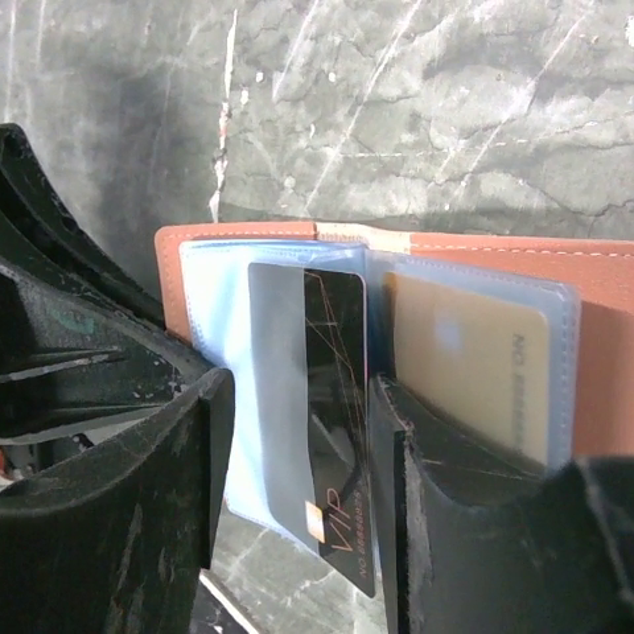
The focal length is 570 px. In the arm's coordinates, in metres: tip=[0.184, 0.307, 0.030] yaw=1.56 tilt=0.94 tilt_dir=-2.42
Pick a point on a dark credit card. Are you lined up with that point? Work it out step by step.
Dark credit card: at (333, 291)
Where the gripper would land if lowered straight down: (315, 380)
Gap right in the picture: about 0.006 m
Gap up in the picture: about 0.025 m
Picture right, in the arm's axes = (cos(yaw), sin(yaw)) = (cos(1.56), sin(1.56)) = (0.011, 1.000)
Picture up, in the arm's axes = (-sin(yaw), cos(yaw)) = (-1.000, 0.011)
Move = gap right * picture right + gap up * picture up = 0.006 * (0.011, 1.000) + 0.025 * (-1.000, 0.011) = (-0.025, 0.006) m
Goal = tip + move = (0.184, 0.307) + (-0.025, 0.006) = (0.159, 0.313) m
Length of the move = sqrt((-0.025)^2 + 0.006^2) = 0.026 m
Lined up (within 0.02 m)? 0.026 >= 0.02, so no
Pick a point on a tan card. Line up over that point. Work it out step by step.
Tan card: at (469, 337)
Where the gripper would land if lowered straight down: (315, 380)
Gap right in the picture: about 0.048 m
Gap up in the picture: about 0.022 m
Picture right, in the arm's axes = (cos(yaw), sin(yaw)) = (cos(1.56), sin(1.56)) = (0.011, 1.000)
Picture up, in the arm's axes = (-sin(yaw), cos(yaw)) = (-1.000, 0.011)
Move = gap right * picture right + gap up * picture up = 0.048 * (0.011, 1.000) + 0.022 * (-1.000, 0.011) = (-0.021, 0.048) m
Goal = tip + move = (0.184, 0.307) + (-0.021, 0.048) = (0.163, 0.355) m
Length of the move = sqrt((-0.021)^2 + 0.048^2) = 0.052 m
Lined up before the move (within 0.02 m)? 0.052 >= 0.02, so no
